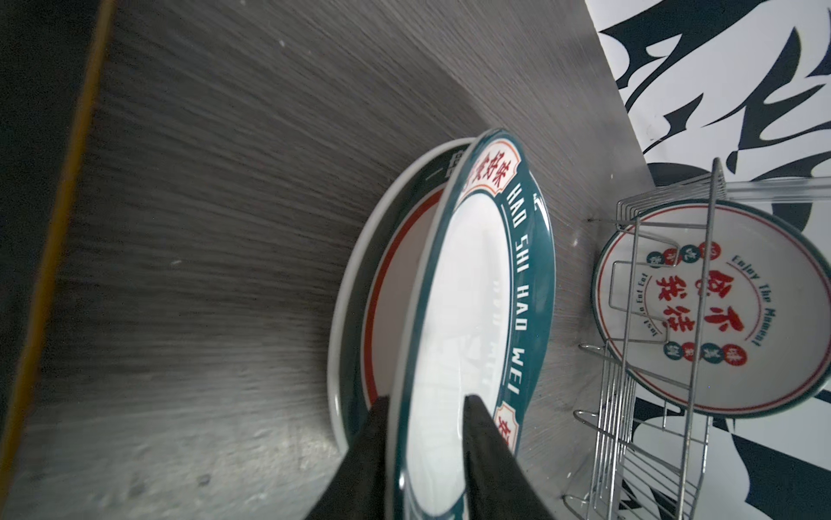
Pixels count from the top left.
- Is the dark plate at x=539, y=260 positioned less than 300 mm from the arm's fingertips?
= yes
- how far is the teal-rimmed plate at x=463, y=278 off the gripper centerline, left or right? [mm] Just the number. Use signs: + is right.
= 24
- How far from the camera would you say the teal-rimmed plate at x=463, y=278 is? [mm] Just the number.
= 171
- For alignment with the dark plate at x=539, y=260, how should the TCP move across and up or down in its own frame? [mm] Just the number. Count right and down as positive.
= [90, 21]
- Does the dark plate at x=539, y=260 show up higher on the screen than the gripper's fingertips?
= yes
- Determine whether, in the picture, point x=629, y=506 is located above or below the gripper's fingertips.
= below
